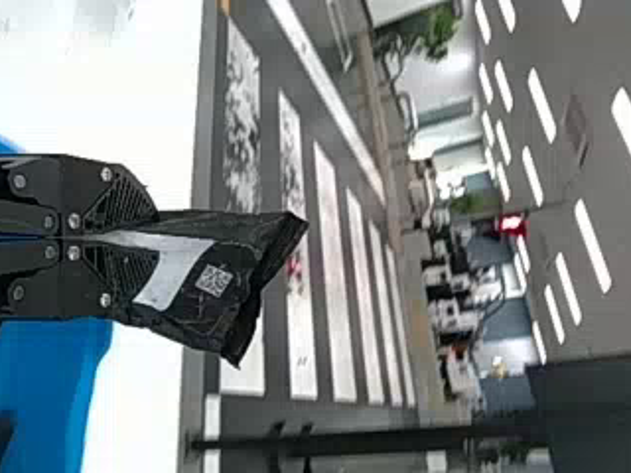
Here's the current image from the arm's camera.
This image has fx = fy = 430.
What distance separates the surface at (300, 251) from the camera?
~307.2 cm
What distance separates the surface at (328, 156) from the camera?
~423.0 cm
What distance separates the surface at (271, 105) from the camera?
~309.5 cm
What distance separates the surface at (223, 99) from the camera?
~241.5 cm
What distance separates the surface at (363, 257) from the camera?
~475.2 cm
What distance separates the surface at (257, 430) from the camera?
~206.6 cm
